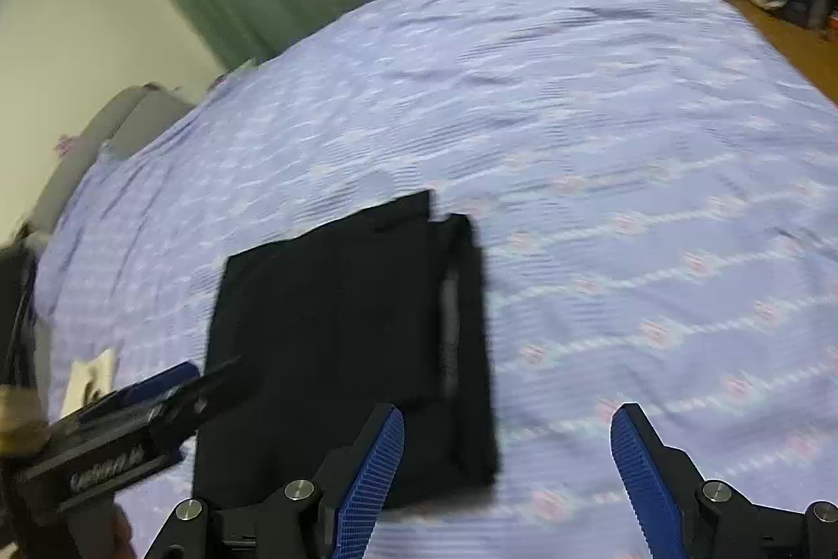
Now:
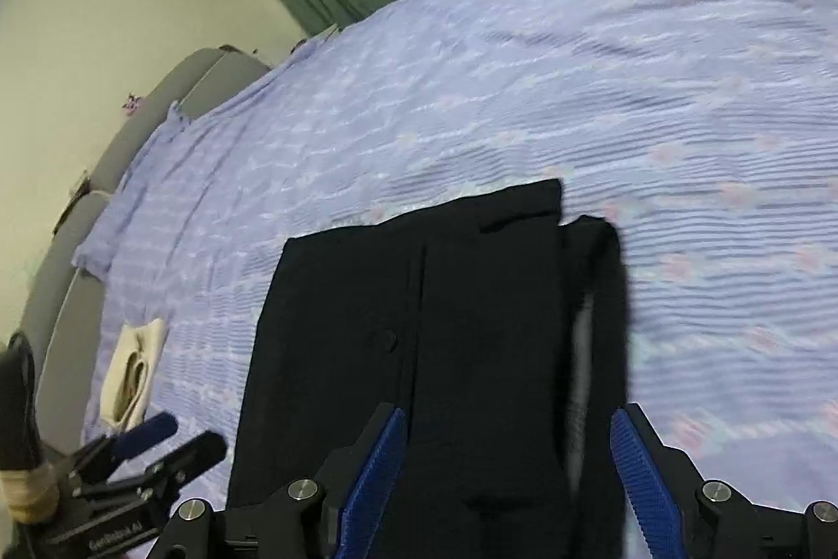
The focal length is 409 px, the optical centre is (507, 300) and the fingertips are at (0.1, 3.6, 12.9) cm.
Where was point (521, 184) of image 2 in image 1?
[406, 196]
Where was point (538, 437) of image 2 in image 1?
[422, 369]
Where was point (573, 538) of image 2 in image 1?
[456, 435]
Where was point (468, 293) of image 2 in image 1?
[368, 278]
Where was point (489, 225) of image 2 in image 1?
[382, 227]
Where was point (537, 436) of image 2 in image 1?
[421, 368]
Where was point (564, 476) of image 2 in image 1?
[442, 389]
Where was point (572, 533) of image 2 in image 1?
[456, 434]
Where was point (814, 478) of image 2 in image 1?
[637, 377]
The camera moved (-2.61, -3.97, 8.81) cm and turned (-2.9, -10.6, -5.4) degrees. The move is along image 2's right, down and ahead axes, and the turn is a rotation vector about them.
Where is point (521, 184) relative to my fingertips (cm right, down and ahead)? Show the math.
Match in image 1: (406, 196)
Lens distortion: too large to triangulate
Estimated depth ≈ 29.5 cm
Right of the camera ≈ 1.0 cm
Down from the camera ≈ -8.6 cm
Offset = (right, down, depth) - fingertips = (1.0, -8.6, 29.5) - (0.1, 3.6, 12.9) = (0.9, -12.2, 16.6) cm
Would the fingertips close on that exact spot? no
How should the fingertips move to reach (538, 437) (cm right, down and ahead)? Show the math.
Match in image 1: (422, 369)
Lens distortion: small
With the camera's turn undone = (422, 369) rotated by (2.9, 10.6, 5.4) degrees = (494, 342)
Shift in y = 342 - 437 = -95 px
Pixels from centre = 342 - 300 = 42 px
Depth = (focal length × move down - pixels from centre × move ahead) / shift = (409 × (-3.97) - 42 × 8.81) / (-95) = (-1623.73 - 370.02) / (-95) = -1993.75 / (-95) = 21.0 cm
Right of the camera ≈ 1.6 cm
Down from the camera ≈ 7.3 cm
Offset = (right, down, depth) - fingertips = (1.6, 7.3, 21.0) - (0.1, 3.6, 12.9) = (1.5, 3.7, 8.1) cm
Would the fingertips close on that exact spot? no
